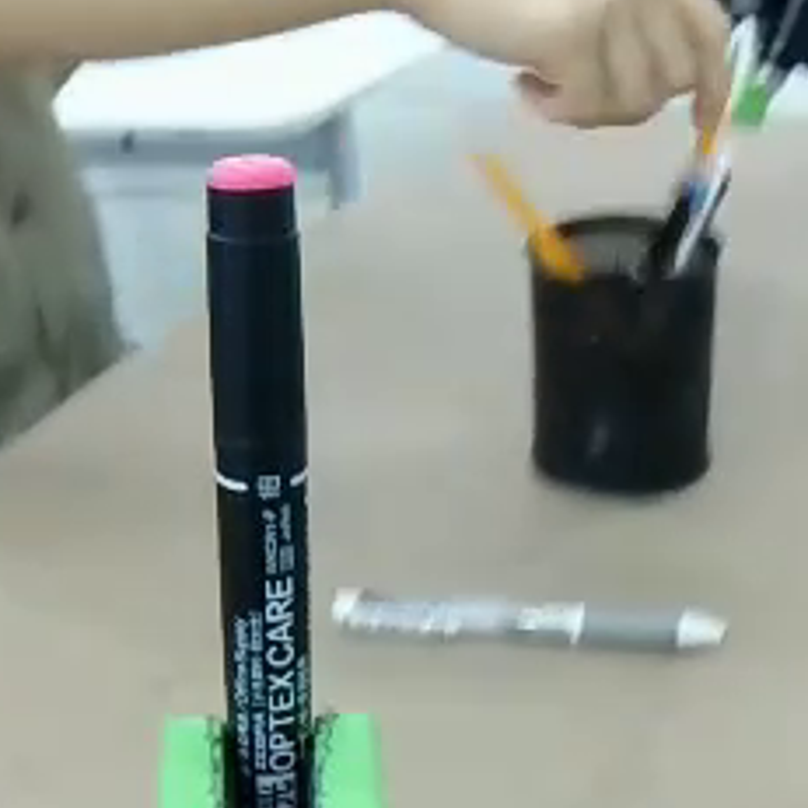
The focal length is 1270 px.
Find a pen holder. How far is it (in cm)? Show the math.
Pixel: (620, 337)
Opposite edges: (532, 350), (710, 359)
Size in pixels = √((710 − 532)² + (359 − 350)²) = 178 px
True size ≈ 7.3 cm
Distance = focal length × true size ÷ size in pixels = 1270 × 7.3 ÷ 178 = 52.1 cm
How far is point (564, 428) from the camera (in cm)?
50.6
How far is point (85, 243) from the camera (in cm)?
85.0
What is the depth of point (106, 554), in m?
0.517
